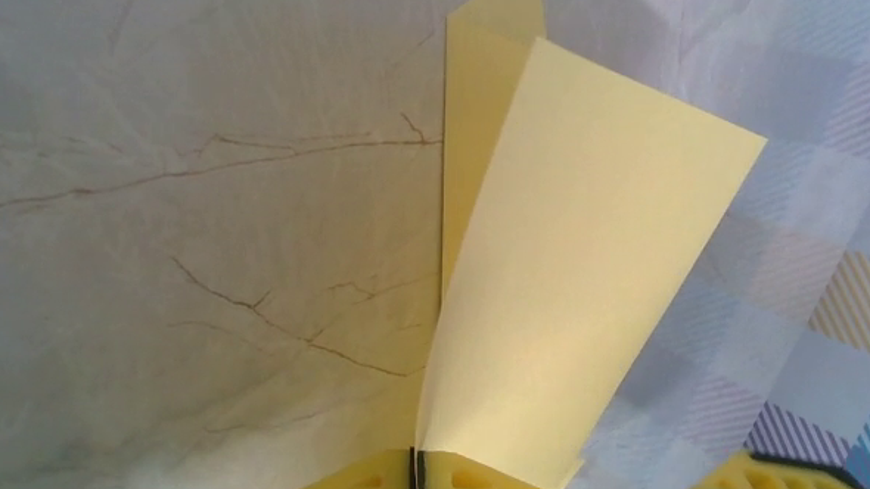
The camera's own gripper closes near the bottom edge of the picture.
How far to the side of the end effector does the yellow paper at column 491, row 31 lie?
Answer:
right by 1.3 cm
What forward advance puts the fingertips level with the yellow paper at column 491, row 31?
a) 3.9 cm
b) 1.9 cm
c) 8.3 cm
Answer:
a
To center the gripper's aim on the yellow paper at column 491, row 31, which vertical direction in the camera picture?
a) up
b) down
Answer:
a
